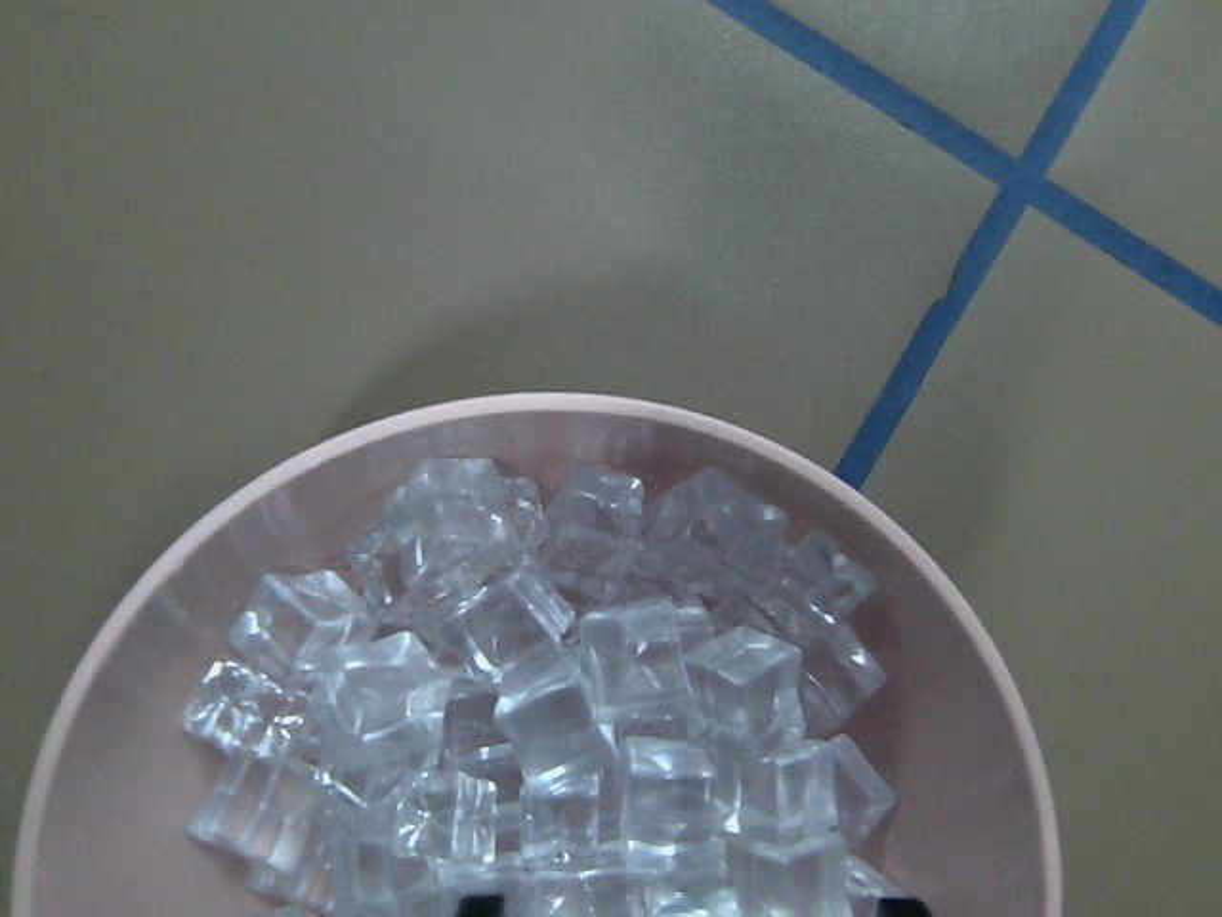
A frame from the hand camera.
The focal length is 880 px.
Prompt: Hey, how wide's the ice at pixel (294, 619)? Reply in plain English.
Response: A grasp on the ice at pixel (294, 619) requires a jaw opening of about 0.027 m.

